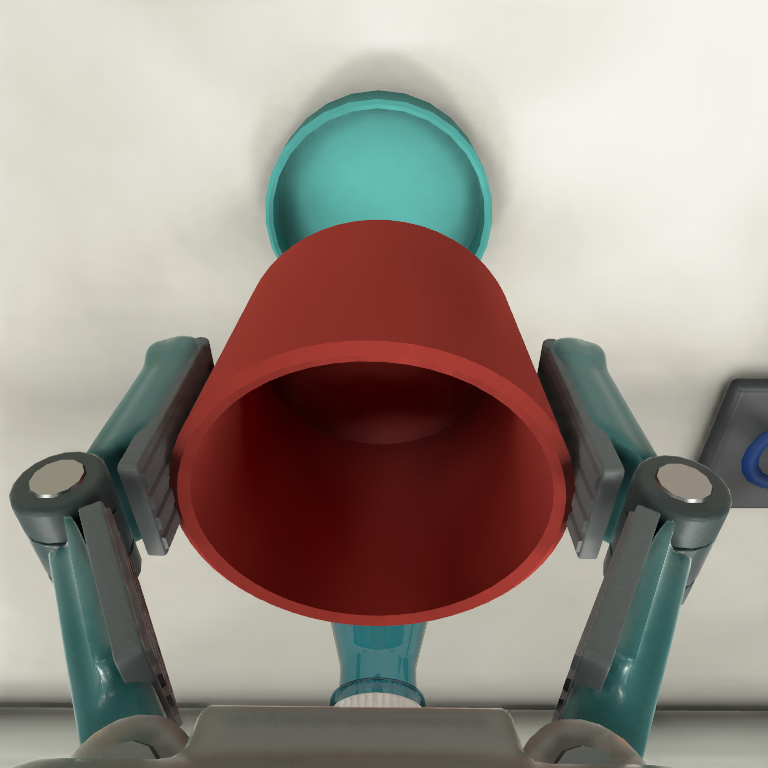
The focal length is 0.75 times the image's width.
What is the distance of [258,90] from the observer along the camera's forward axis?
221 millimetres

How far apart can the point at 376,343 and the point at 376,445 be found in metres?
0.09

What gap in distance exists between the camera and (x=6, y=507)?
0.35 m

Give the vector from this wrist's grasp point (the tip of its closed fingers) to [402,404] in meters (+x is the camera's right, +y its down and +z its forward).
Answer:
(0.008, 0.003, 0.039)

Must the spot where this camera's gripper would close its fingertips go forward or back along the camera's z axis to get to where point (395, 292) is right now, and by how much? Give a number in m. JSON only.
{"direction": "back", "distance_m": 0.027}

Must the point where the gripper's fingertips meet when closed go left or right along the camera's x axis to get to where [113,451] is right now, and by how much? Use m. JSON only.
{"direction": "left", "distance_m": 0.046}

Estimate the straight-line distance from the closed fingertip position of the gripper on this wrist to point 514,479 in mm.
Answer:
39

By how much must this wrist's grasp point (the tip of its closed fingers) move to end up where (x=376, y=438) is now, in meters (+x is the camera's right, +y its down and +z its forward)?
(0.000, 0.014, 0.047)

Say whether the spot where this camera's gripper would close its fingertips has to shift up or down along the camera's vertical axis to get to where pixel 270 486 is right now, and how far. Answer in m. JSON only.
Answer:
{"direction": "down", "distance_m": 0.024}

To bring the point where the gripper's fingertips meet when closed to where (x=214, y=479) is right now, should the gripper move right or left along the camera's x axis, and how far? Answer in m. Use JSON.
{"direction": "left", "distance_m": 0.036}

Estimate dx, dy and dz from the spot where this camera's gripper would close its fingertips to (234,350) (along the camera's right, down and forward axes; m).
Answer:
(-0.026, -0.009, -0.026)

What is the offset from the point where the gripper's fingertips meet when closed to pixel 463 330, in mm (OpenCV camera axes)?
(16, -13, -32)

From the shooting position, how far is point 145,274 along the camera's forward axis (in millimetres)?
265

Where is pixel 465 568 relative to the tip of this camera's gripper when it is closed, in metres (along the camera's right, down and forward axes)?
(0.021, 0.041, 0.003)

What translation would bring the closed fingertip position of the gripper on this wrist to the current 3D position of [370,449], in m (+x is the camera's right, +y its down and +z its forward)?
(-0.002, 0.017, 0.047)

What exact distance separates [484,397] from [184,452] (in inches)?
3.65

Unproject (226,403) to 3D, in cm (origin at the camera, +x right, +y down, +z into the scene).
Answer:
(-2.7, 0.3, 10.1)

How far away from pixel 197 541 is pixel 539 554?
72mm

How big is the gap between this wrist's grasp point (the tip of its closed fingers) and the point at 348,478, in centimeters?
4.4

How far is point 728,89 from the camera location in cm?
22.0
